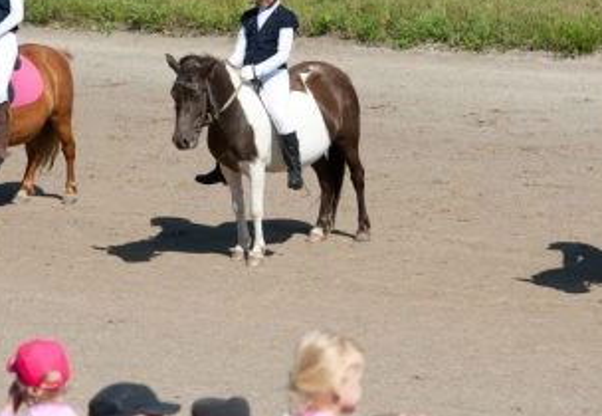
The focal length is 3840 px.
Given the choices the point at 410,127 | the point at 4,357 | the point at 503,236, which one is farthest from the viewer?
the point at 410,127

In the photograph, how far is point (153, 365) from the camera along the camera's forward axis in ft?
93.5

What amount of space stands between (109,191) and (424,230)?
4.53 m

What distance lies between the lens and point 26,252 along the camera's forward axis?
115 feet

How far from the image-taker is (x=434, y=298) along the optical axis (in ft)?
105

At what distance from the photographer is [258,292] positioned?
32616 mm

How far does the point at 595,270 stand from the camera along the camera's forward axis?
111ft

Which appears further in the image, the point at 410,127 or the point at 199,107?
the point at 410,127

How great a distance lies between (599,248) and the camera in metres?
35.0

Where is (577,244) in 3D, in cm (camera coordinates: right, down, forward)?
(252, 33, 3507)

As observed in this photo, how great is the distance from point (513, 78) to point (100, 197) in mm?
8017

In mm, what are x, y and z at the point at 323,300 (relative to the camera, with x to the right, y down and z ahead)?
(190, 769, 32087)

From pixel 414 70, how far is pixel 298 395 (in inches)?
1272

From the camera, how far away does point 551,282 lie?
32911 mm

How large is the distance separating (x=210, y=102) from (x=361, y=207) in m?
2.77

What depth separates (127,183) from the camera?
131ft

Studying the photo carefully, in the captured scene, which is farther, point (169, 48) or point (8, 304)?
point (169, 48)

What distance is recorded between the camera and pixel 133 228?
121 feet

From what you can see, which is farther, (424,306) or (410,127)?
(410,127)

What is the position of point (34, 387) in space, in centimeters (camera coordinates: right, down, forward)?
(-116, 78, 1669)

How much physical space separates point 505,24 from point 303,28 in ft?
8.91

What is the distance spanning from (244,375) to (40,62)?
37.1 feet

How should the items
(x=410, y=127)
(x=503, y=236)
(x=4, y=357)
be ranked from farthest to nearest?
(x=410, y=127), (x=503, y=236), (x=4, y=357)
